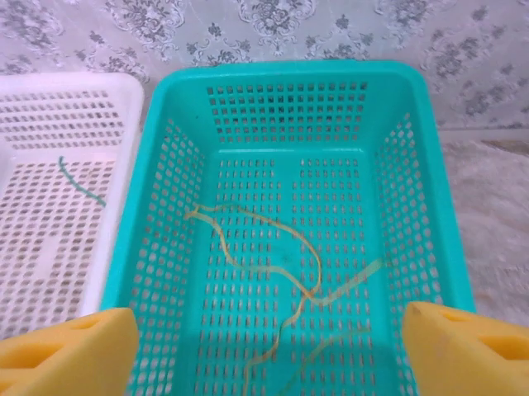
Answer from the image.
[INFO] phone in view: false
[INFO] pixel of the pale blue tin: not in frame
